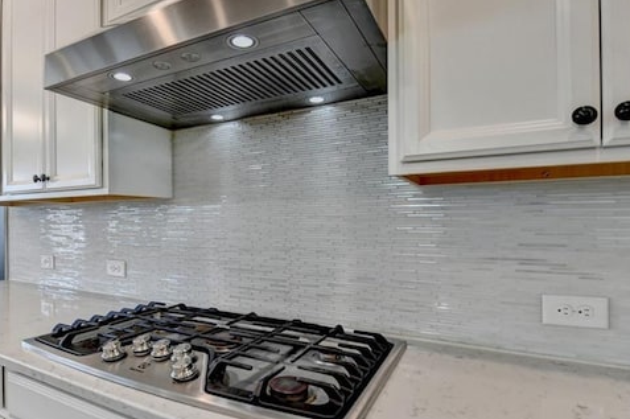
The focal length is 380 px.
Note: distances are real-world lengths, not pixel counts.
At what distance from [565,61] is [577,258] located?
51cm

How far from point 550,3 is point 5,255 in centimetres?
282

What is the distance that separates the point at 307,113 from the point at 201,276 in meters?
0.78

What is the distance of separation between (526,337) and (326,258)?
601 millimetres

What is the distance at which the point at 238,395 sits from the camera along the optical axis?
0.76 meters

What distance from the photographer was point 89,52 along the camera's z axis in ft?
3.36

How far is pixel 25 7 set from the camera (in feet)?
5.15

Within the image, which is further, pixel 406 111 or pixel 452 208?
pixel 452 208

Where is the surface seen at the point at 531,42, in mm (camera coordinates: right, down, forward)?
(426, -331, 808)

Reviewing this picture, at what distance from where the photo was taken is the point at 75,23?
1366mm

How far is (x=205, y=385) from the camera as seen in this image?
2.62ft

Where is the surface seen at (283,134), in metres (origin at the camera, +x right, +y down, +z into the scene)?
(-0.12, -0.27, 1.40)

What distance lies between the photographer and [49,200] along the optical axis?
1.77 m

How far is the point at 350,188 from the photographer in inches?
50.5

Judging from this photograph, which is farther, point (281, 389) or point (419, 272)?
point (419, 272)

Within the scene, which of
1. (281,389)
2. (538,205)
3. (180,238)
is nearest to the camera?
(281,389)

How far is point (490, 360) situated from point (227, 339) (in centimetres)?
71

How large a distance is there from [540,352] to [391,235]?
0.49 meters

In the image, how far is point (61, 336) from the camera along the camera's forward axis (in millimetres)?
1100

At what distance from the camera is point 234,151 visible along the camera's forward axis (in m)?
1.50

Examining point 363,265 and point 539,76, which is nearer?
point 539,76

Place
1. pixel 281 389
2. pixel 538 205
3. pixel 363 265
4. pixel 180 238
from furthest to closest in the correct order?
pixel 180 238 → pixel 363 265 → pixel 538 205 → pixel 281 389

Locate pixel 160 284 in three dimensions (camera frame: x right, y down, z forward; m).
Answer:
(-0.68, 0.33, 1.62)
